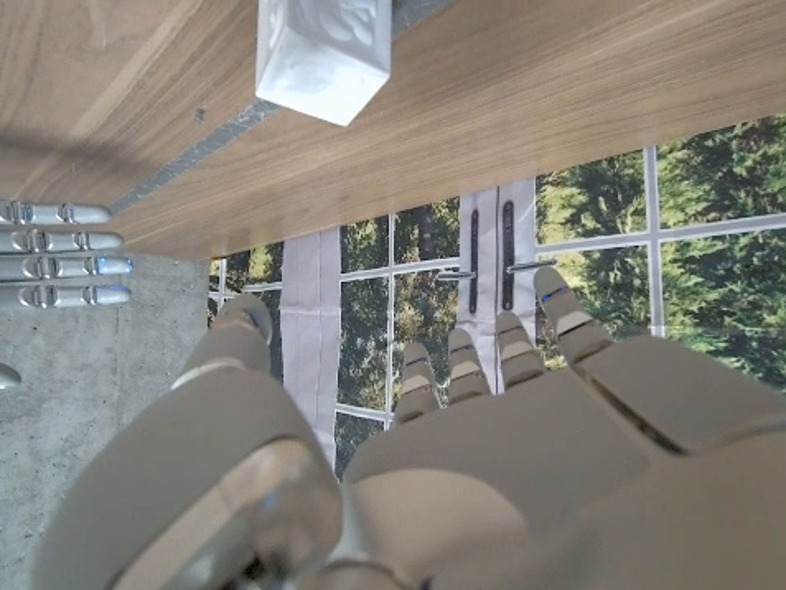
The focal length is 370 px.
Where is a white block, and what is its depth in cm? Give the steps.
Pixel: (325, 38)
Edge pixels: (257, 62), (389, 62)
Size in the image = 389 - 257 = 132 px
Real size ≈ 6.2 cm
Distance = focal length * real size / size in the image = 370 * 6.2 / 132 = 17.4 cm
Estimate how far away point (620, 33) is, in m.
0.23
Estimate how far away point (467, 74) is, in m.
0.26
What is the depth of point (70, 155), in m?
0.37
